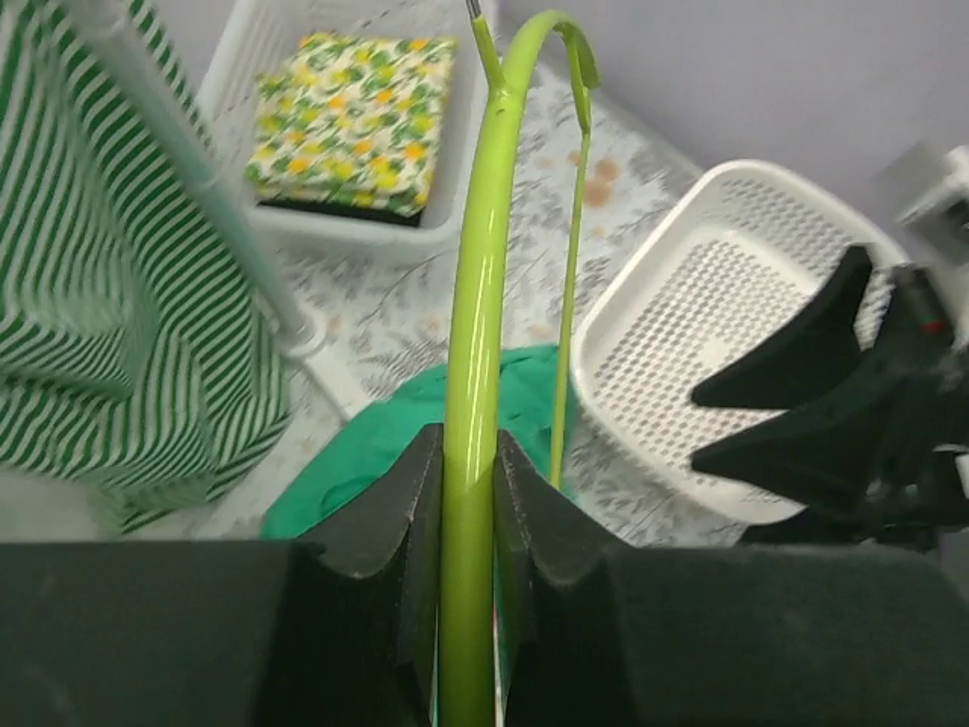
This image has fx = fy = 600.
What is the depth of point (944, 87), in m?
0.524
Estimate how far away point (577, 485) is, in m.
0.559
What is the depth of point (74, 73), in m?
0.269
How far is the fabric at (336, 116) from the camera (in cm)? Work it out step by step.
Physical span ~ 20.3 cm
Opposite edges: (257, 106), (439, 129)
Span in the image = sqrt((439 - 257)**2 + (129 - 106)**2) = 183 px
Depth = focal length * physical span / span in the image = 600 * 20.3 / 183 = 66.6 cm
